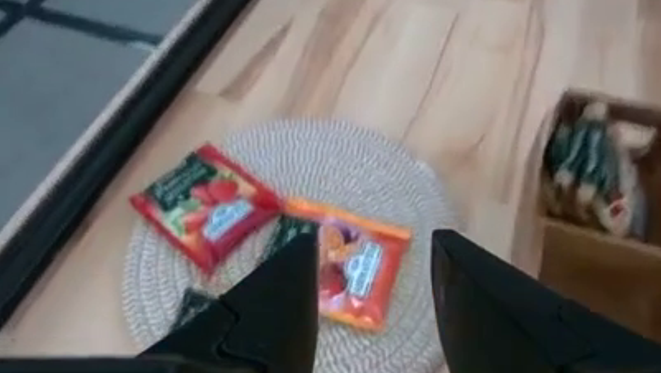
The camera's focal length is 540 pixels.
Along the camera's viewing axis, the point at (416, 316) is two hundred eighty-six millimetres out.
From the viewpoint of this photo, the point at (411, 126) is three hundred seventy-four millimetres away.
In the comparison between the point at (17, 167) and the point at (609, 164), the closer to the camera is the point at (609, 164).
As far as I can tell, the point at (309, 136) is three hundred sixty-two millimetres from the camera.
The depth of the point at (292, 15) is four hundred fifty-six millimetres.
Relative to the camera, the point at (243, 200) sits at a depth of three hundred twenty-six millimetres.
